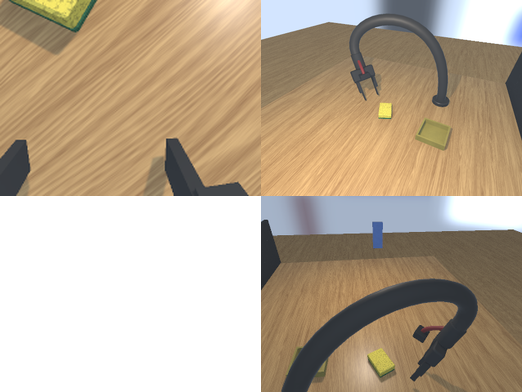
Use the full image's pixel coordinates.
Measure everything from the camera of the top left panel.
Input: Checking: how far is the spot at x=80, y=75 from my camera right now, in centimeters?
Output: Roughly 15.4 centimeters.
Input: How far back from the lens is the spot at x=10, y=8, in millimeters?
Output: Maybe 165 millimeters.
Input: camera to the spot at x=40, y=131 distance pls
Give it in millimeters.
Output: Looks like 152 millimeters.
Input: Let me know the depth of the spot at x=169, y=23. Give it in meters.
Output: The camera is 0.152 meters from the spot at x=169, y=23.
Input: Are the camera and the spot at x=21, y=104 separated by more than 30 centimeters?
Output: no
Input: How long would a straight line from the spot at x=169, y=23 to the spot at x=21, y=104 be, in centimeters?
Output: The distance is about 10.2 centimeters.
